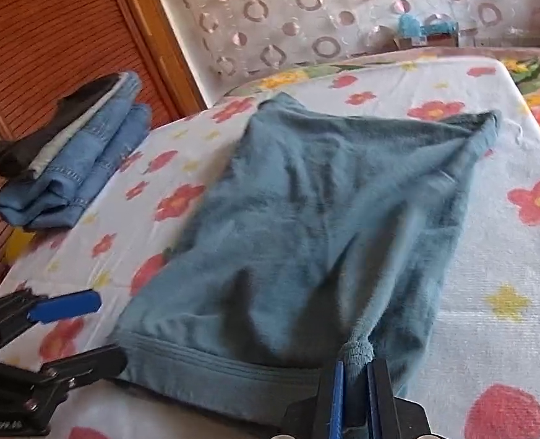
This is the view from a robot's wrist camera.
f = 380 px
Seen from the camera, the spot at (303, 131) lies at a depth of 32 centimetres.
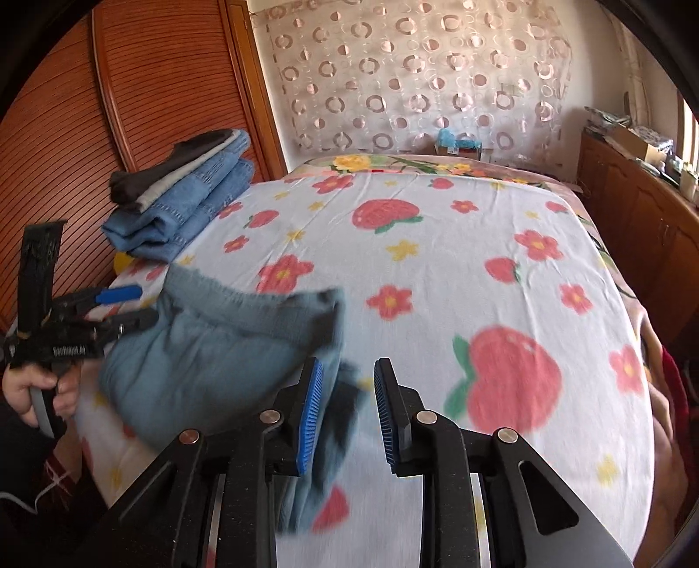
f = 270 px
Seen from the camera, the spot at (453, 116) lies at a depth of 144 centimetres.
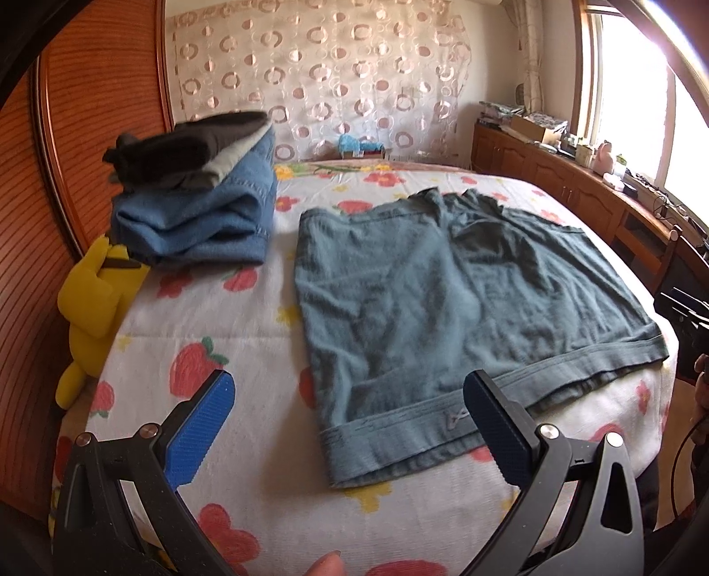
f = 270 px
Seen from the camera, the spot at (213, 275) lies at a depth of 24 centimetres.
